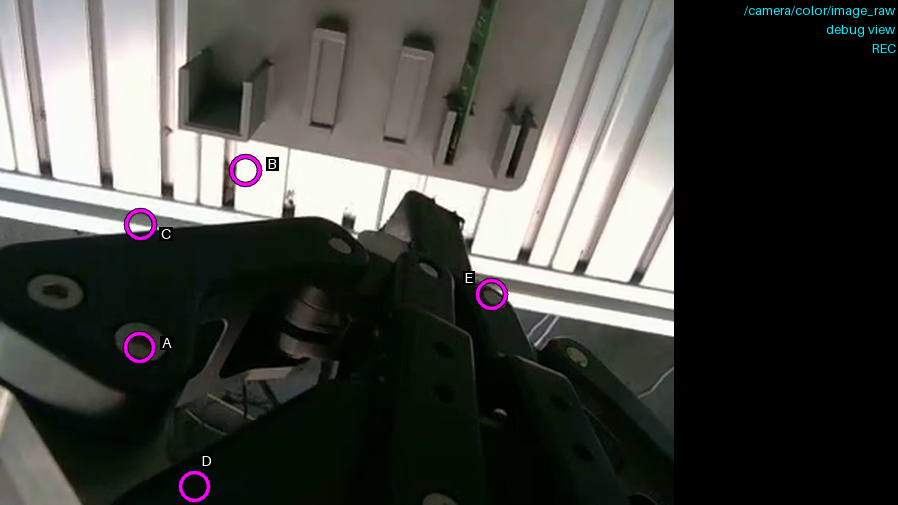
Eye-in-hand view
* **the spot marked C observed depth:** 41 cm.
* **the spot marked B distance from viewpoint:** 38 cm.
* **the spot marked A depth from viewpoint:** 8 cm.
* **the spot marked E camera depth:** 13 cm.
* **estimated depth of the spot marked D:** 6 cm.
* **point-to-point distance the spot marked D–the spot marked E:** 8 cm.
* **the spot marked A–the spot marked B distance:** 31 cm.
